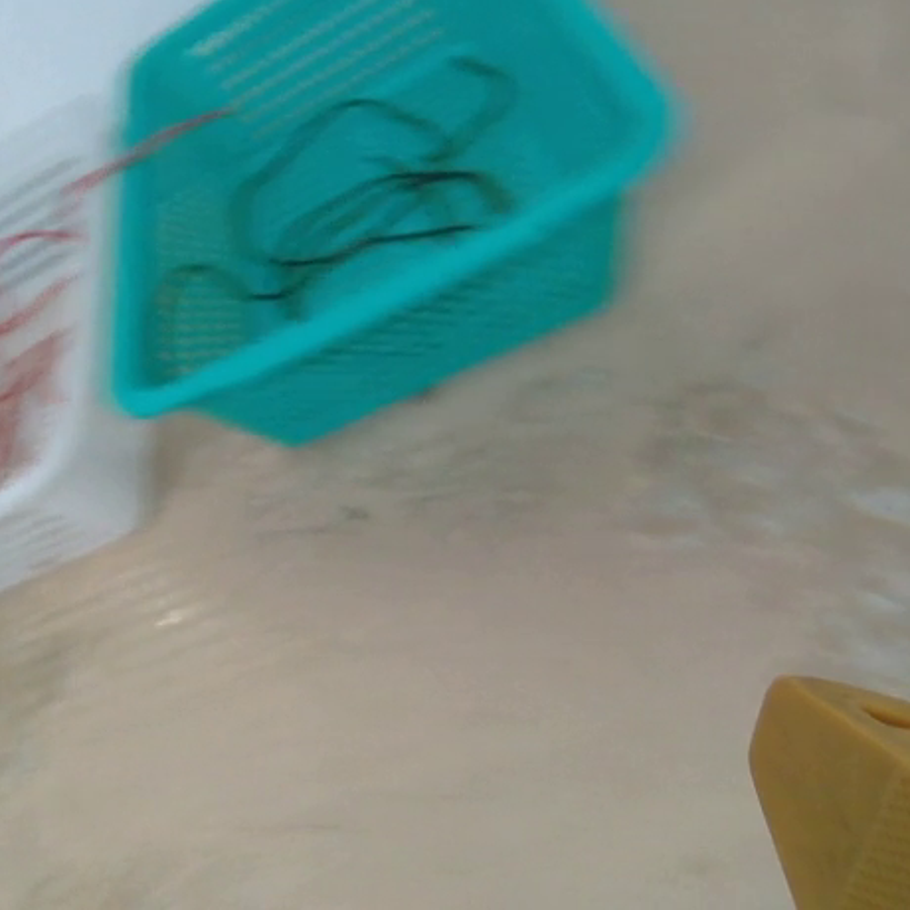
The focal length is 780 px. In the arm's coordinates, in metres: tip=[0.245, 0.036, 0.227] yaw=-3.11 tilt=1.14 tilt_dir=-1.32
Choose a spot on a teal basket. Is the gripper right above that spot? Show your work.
Teal basket: pixel (226, 337)
Going straight down, the gripper lands at: (657, 887)
Gap right in the picture ≈ -0.173 m
Gap up in the picture ≈ 0.277 m
Picture right, in the arm's axes = (cos(yaw), sin(yaw)) = (cos(-3.11), sin(-3.11)) = (-1.000, -0.032)
Picture up, in the arm's axes = (-sin(yaw), cos(yaw)) = (0.032, -1.000)
Move = gap right × picture right + gap up × picture up = -0.173 × (-1.000, -0.032) + 0.277 × (0.032, -1.000) = (0.182, -0.271) m
Target = tip + move = (0.245, 0.036) + (0.182, -0.271) = (0.427, -0.235) m
Distance to move = √(0.182² + (-0.271)²) = 0.326 m
Lined up (within 0.02 m)? 0.326 ≥ 0.02, so no
